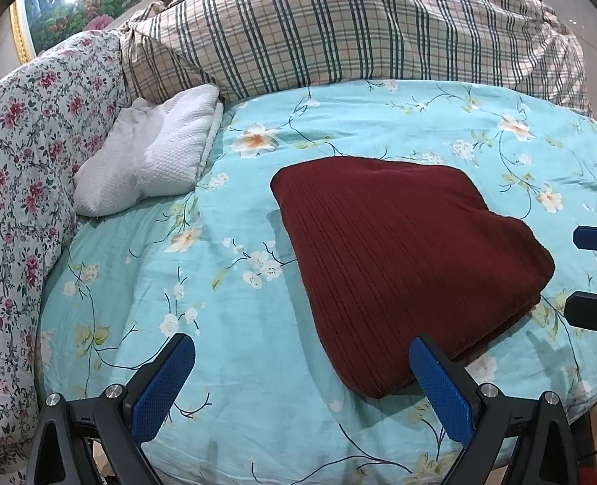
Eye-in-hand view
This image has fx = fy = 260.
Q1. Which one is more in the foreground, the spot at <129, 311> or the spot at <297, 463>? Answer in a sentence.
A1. The spot at <297, 463> is closest.

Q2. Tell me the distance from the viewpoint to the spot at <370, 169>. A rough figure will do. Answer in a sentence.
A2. That's 29 cm.

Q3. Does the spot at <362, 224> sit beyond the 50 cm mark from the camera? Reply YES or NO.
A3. NO

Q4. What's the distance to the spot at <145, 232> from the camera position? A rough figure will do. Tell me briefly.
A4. Maybe 38 cm.

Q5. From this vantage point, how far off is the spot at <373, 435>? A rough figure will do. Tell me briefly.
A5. Estimated at 15 cm.

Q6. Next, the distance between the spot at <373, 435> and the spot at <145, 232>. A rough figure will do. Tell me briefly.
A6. Best guess: 42 cm.

